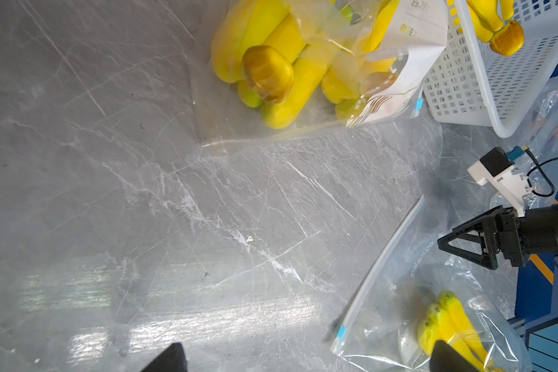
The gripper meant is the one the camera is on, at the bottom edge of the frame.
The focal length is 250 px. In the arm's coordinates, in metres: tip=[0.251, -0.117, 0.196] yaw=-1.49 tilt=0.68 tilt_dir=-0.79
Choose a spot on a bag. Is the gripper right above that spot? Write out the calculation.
Bag: at (334, 71)
Going straight down, the gripper lands at: (213, 258)
Offset right in the image ≈ 0.081 m
Offset up in the image ≈ 0.154 m
Image right, in the arm's axes = (cos(yaw), sin(yaw)) = (cos(-1.49), sin(-1.49)) = (0.081, -0.997)
Image up, in the arm's axes = (-sin(yaw), cos(yaw)) = (0.997, 0.081)
Move = offset right × image right + offset up × image up = 0.081 × (0.081, -0.997) + 0.154 × (0.997, 0.081) = (0.160, -0.068) m
Target = tip + move = (0.251, -0.117) + (0.160, -0.068) = (0.411, -0.185) m
Length of the move = √(0.160² + (-0.068)²) = 0.174 m
Lined up (within 0.02 m)? 0.174 ≥ 0.02, so no
